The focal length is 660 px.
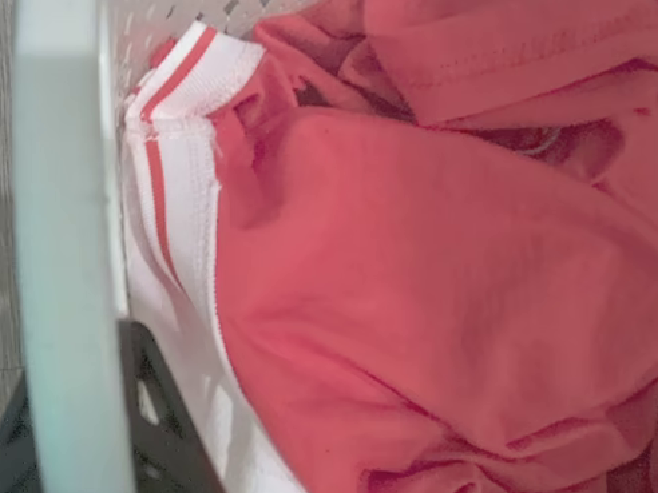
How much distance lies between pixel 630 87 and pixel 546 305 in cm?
6.0

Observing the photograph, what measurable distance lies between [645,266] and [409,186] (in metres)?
0.063

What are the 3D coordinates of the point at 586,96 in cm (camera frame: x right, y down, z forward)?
(6.4, -3.9, 19.7)

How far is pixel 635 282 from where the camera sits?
0.650 feet

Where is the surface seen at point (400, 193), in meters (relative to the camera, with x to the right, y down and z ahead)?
(0.017, -0.014, 0.186)

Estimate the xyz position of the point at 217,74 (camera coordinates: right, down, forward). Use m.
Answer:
(-0.030, -0.047, 0.180)

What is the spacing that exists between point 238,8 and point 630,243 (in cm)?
11.8

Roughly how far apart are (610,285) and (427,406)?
2.21 inches

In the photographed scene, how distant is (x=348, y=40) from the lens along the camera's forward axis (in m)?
0.198

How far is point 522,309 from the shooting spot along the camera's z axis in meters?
0.191

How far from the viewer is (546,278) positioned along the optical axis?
193 millimetres

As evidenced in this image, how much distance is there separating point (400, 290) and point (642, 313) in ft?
0.203

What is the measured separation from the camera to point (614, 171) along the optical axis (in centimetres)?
20.1

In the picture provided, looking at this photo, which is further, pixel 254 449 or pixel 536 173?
pixel 536 173

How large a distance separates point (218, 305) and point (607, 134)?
4.50 inches

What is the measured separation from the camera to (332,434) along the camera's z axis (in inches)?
7.00

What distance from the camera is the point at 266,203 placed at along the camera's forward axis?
17.7cm

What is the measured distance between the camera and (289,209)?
17.3cm

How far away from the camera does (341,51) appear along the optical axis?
19.9cm
